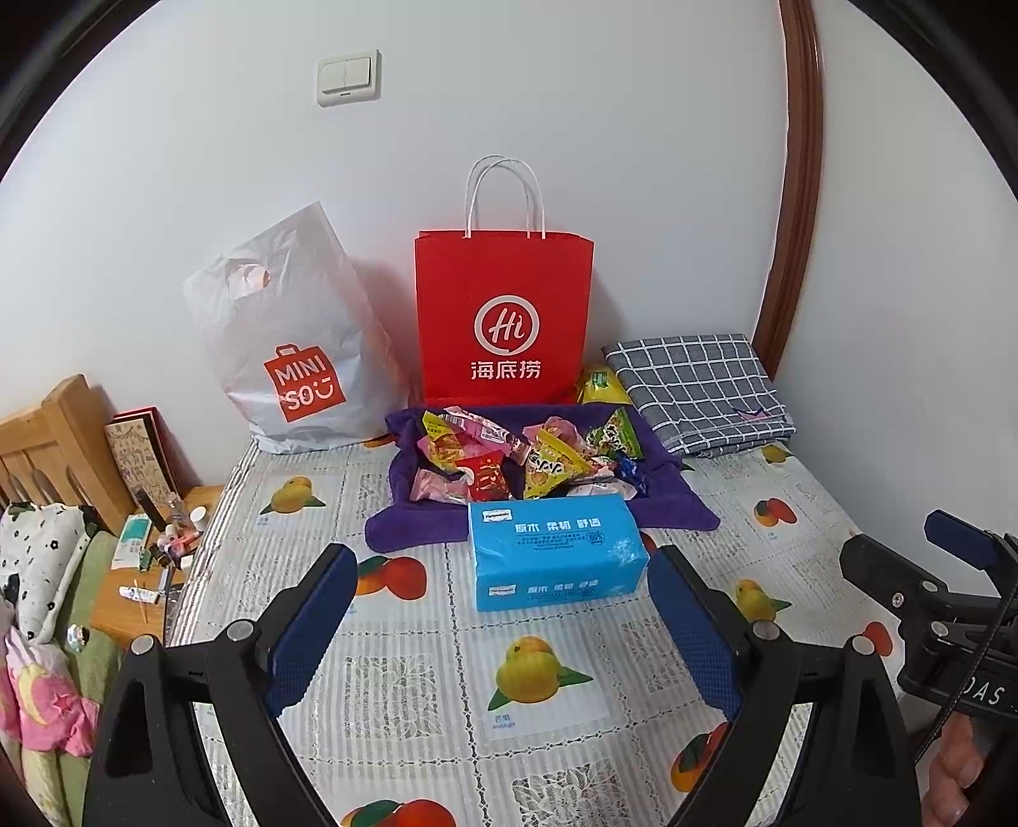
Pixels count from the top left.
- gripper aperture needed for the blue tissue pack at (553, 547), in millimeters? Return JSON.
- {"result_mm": 98}
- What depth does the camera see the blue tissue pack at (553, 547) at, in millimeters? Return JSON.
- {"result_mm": 320}
